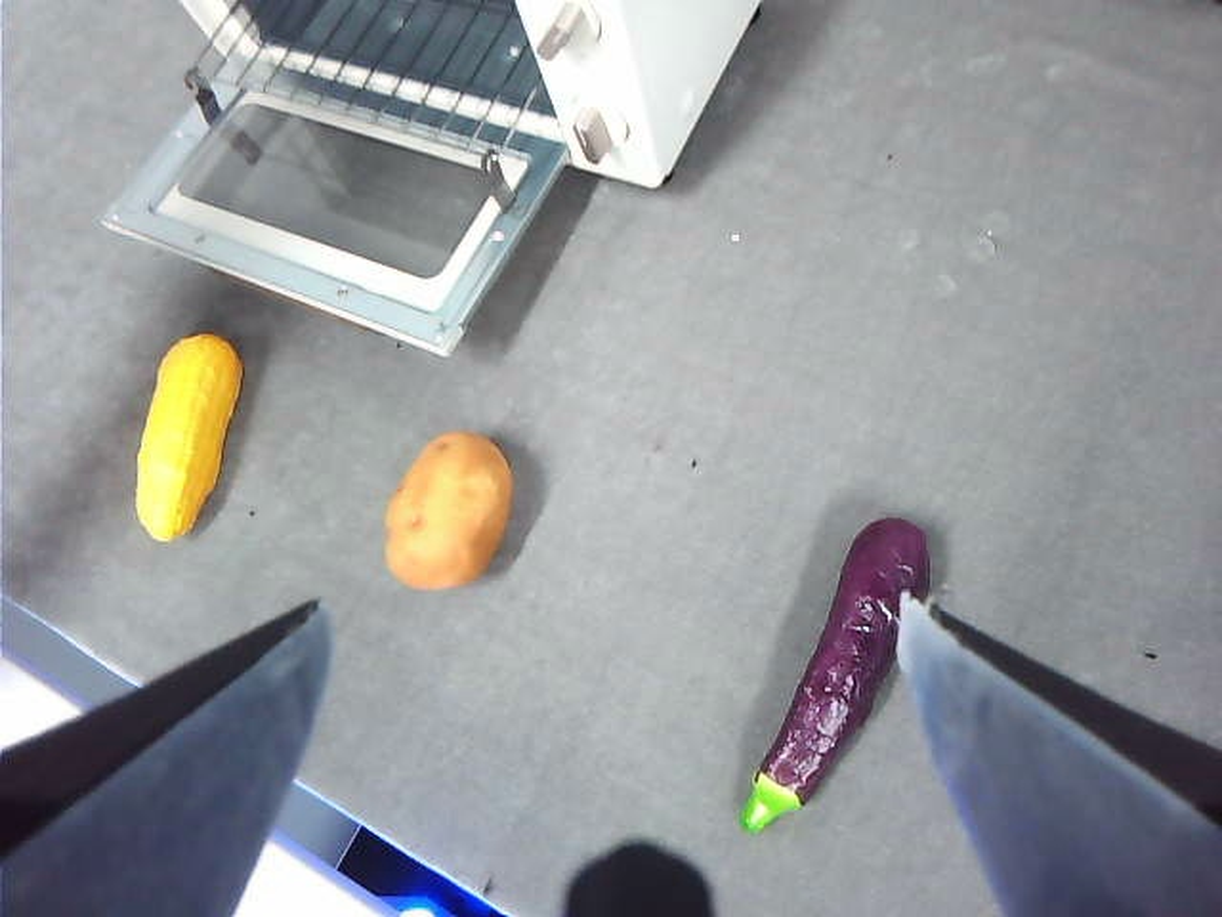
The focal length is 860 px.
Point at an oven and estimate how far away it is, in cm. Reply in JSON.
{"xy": [640, 69], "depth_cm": 45.7}
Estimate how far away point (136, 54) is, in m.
0.71
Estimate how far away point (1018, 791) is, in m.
0.09
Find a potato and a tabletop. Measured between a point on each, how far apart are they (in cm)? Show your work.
Potato: at (449, 511), depth ≈ 46.0 cm
Tabletop: at (802, 327), depth ≈ 51.8 cm
Difference in the image plane ≈ 22.7 cm
Depth difference = 51.8 - 46.0 = 5.8 cm
Straight-line distance = sqrt(difference in the image plane^2 + depth difference^2) = sqrt(22.7^2 + 5.8^2) = 23.4 cm
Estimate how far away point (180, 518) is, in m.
0.52
